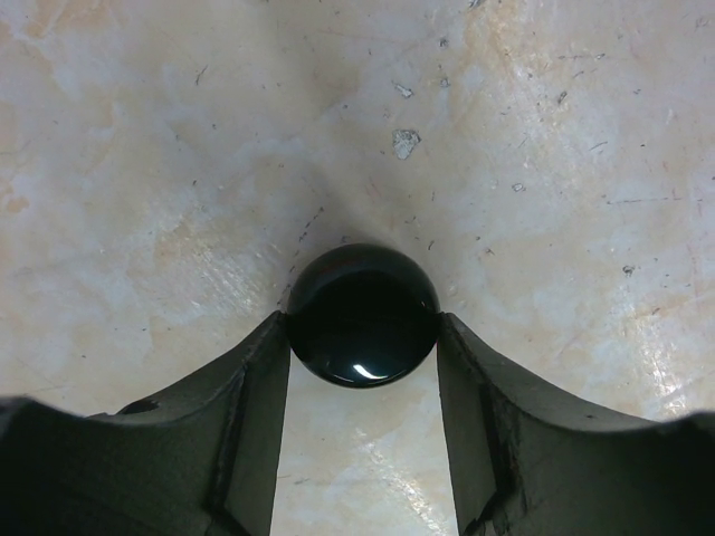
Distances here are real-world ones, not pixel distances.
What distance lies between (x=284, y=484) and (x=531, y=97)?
0.566 ft

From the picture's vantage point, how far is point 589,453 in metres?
0.046

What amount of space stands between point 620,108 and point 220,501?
14.5 centimetres

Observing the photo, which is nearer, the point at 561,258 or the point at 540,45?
the point at 540,45

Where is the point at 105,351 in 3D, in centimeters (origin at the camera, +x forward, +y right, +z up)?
(15.6, -9.3, -3.0)

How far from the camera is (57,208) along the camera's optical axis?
136mm

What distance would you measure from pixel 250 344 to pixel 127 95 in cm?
8.0

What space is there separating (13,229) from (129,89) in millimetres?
61

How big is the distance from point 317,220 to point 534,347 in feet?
0.302

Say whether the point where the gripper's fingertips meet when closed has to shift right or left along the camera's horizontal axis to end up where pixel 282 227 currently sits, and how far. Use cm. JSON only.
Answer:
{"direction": "left", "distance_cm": 2.7}

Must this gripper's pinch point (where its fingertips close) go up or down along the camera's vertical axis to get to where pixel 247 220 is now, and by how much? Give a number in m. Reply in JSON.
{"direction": "up", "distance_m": 0.035}

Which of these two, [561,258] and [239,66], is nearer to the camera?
[239,66]

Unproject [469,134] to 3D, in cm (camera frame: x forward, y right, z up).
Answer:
(13.1, 3.2, 4.0)

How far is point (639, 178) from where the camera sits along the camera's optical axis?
138mm

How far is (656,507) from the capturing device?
1.52 inches

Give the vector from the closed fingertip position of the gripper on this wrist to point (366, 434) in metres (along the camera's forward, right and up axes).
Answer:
(0.025, 0.001, -0.047)

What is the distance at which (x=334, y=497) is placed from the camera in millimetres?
187

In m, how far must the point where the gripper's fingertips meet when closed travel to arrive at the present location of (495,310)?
0.046

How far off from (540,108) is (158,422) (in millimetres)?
127

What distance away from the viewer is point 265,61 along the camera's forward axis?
122 millimetres

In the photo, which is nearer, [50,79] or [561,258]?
[50,79]

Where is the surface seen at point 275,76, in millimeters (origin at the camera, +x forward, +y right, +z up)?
(124, -25, 55)

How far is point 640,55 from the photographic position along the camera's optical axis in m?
0.124

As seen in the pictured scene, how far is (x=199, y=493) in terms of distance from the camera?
6.3 cm

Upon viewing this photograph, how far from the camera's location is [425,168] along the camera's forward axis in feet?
0.442
